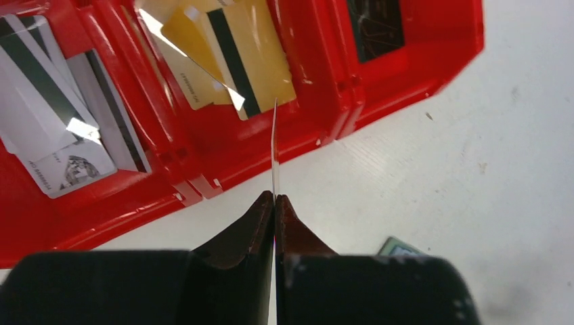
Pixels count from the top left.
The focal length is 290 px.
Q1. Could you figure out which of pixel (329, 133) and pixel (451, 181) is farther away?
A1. pixel (451, 181)

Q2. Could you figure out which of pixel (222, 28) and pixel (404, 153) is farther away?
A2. pixel (404, 153)

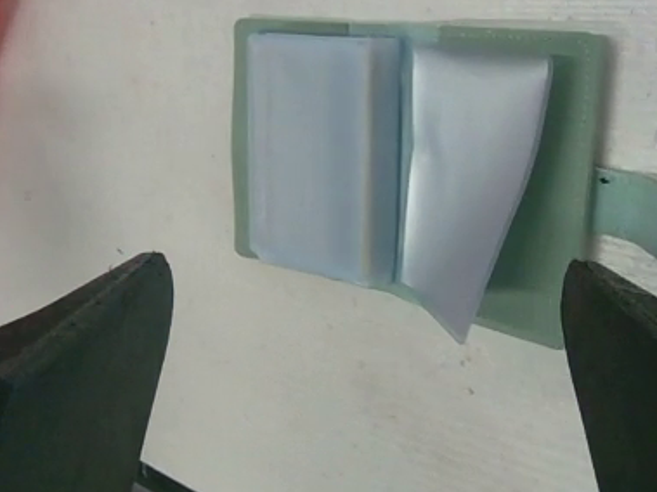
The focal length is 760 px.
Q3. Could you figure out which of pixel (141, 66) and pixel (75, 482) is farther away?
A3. pixel (141, 66)

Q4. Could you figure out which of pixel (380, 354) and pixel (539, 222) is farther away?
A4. pixel (380, 354)

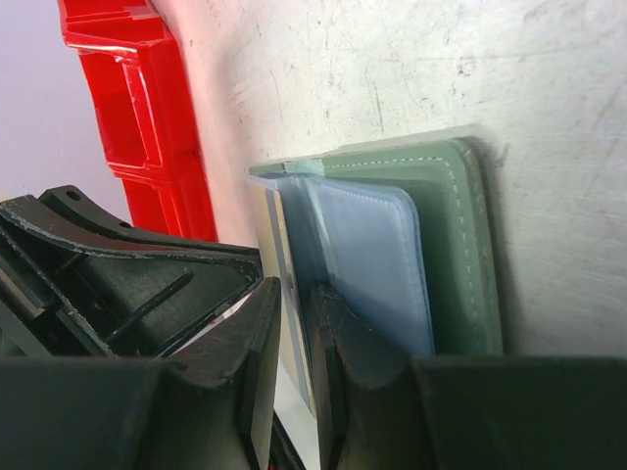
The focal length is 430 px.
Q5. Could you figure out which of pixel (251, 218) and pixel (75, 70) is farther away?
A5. pixel (75, 70)

